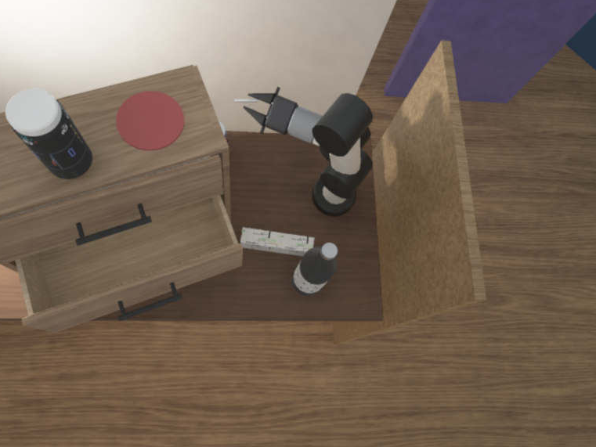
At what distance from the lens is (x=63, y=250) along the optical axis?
37.74 inches

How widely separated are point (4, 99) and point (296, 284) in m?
1.201

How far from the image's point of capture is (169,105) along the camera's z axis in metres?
0.736

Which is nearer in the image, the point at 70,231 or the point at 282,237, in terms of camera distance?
the point at 70,231

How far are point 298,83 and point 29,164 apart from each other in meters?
0.970

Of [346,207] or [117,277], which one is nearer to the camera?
[117,277]

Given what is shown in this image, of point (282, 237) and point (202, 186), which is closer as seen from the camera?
point (202, 186)

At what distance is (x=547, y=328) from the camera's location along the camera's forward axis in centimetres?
208.5

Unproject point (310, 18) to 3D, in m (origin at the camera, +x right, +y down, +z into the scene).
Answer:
(0.032, -0.533, 1.222)

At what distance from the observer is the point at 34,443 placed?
67.18 inches

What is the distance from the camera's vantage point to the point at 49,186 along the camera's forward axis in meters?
0.677

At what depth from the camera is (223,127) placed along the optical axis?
45.58 inches

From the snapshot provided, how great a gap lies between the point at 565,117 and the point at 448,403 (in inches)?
62.48

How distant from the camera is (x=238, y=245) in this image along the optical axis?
33.94 inches

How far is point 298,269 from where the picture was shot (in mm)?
1047

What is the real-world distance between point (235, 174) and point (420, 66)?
4.189 ft

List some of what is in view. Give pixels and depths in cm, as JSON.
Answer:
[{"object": "box", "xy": [276, 242], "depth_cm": 115.1}, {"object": "bottle", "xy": [315, 269], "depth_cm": 96.7}, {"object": "coaster", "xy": [149, 120], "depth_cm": 72.4}, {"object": "jar", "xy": [48, 133], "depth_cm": 56.8}]

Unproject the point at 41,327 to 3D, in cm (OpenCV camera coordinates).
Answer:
(-45.3, 18.4, 83.5)
